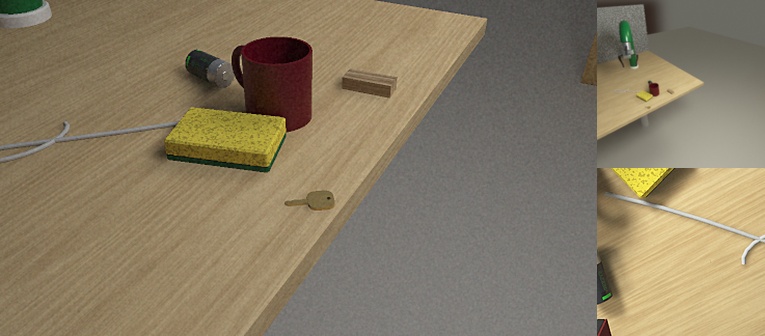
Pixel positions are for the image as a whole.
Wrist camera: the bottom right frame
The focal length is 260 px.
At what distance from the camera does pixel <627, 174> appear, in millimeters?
281 mm
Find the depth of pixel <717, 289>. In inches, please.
13.1 in
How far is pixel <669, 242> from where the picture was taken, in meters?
0.321 m
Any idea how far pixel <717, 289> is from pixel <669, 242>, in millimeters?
87 mm
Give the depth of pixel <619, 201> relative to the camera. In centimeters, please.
31.3 cm
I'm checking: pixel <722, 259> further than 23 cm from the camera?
yes
